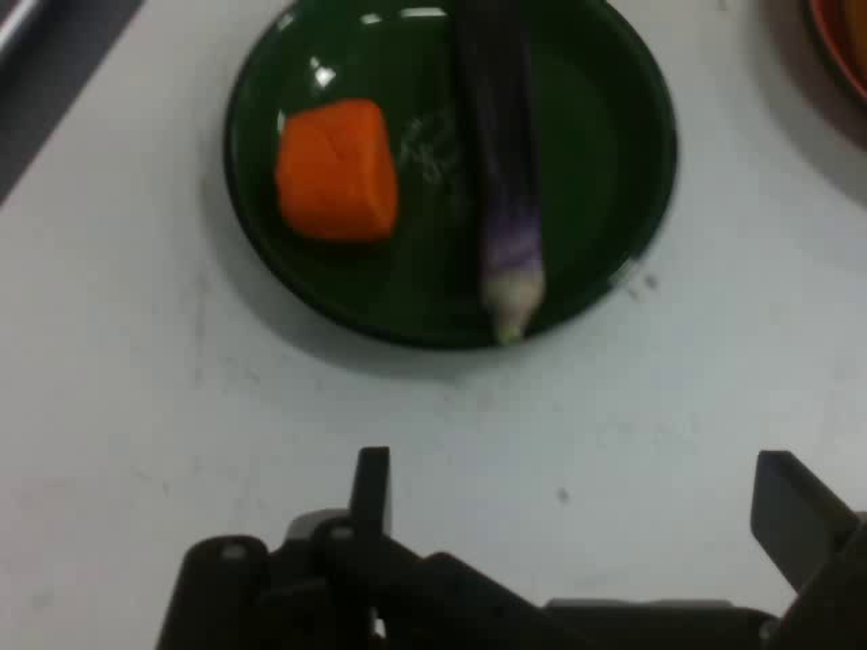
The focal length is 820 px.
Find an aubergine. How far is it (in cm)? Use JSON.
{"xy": [497, 164], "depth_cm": 37.8}
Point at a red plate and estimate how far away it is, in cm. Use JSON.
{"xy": [843, 41], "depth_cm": 43.5}
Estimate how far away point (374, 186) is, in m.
0.37
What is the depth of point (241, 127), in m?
0.40
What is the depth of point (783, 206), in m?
0.42
